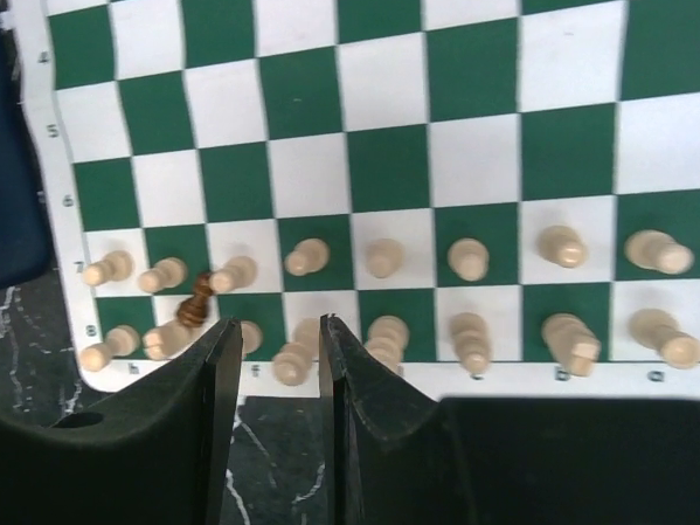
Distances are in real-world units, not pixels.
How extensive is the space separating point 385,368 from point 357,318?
14.7 centimetres

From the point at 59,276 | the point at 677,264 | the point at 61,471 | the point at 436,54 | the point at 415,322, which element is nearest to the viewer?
the point at 61,471

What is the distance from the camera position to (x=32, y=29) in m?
0.245

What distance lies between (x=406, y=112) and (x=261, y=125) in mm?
67

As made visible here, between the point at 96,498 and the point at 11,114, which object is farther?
the point at 11,114

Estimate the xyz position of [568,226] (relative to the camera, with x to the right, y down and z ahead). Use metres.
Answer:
(0.092, -0.015, 0.224)

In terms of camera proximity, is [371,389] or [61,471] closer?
[61,471]

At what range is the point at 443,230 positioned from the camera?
0.233m

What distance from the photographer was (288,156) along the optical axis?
237 millimetres

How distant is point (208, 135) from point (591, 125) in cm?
16.8

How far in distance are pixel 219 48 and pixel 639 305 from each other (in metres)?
0.219

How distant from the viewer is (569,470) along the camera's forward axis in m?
0.032

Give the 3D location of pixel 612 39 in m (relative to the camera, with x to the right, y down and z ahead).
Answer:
(0.102, -0.087, 0.207)

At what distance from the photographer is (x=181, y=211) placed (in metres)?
0.252

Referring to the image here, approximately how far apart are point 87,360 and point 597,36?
0.887ft

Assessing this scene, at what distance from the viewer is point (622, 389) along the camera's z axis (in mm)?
236

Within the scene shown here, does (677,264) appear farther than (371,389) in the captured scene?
Yes

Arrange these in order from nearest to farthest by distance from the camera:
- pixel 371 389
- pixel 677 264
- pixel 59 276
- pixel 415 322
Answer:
pixel 371 389, pixel 677 264, pixel 415 322, pixel 59 276

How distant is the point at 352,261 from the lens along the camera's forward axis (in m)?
0.243

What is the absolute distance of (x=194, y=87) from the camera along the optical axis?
0.237 m

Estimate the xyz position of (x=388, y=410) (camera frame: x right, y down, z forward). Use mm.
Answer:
(6, 23, 79)

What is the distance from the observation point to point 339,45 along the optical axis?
0.731 feet

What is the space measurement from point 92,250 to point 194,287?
0.226ft
